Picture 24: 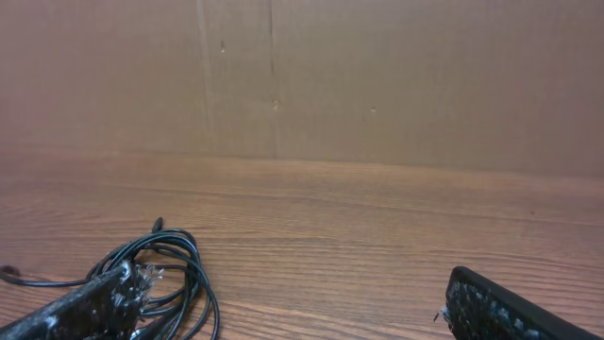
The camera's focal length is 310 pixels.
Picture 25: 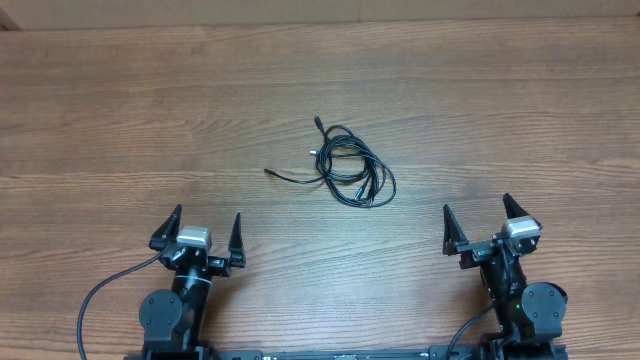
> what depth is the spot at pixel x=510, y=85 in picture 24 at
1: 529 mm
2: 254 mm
1: 529 mm
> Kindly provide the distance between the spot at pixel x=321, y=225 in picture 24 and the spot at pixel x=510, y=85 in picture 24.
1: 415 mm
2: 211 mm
1: 415 mm
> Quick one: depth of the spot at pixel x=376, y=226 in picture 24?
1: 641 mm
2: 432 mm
2: 432 mm
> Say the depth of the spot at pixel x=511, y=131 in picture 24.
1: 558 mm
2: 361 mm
1: 558 mm
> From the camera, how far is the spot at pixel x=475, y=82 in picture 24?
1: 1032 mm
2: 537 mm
2: 537 mm
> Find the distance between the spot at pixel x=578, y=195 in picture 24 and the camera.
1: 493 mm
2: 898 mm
1: 493 mm
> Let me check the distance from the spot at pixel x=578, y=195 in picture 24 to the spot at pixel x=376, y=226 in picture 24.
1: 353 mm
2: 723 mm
1: 353 mm
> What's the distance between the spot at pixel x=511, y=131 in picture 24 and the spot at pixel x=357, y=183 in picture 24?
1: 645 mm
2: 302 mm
2: 302 mm
